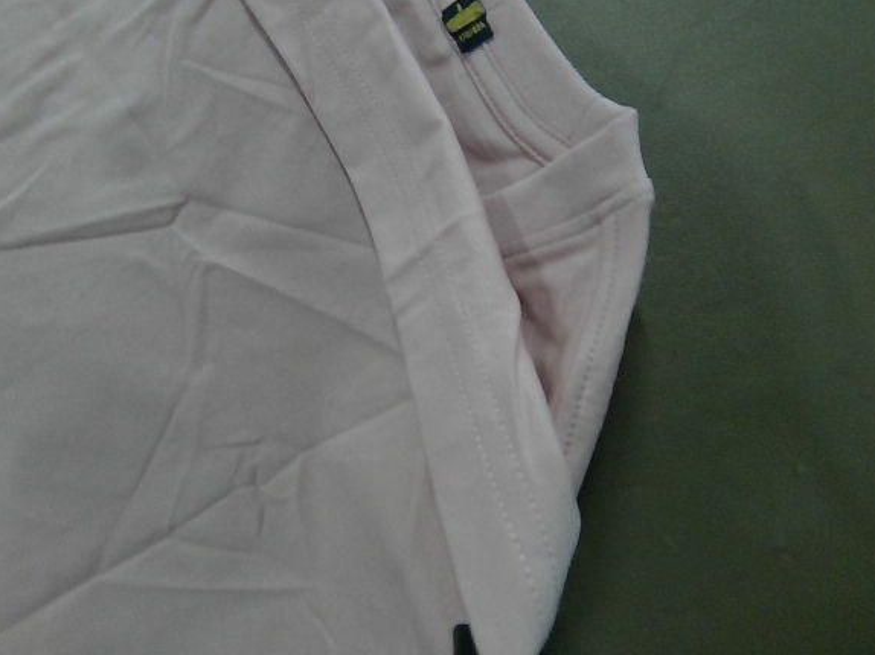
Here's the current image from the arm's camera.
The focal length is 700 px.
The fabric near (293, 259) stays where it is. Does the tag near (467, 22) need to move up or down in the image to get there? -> Down
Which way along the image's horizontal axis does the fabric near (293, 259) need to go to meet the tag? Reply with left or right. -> Right
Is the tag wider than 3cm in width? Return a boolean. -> False
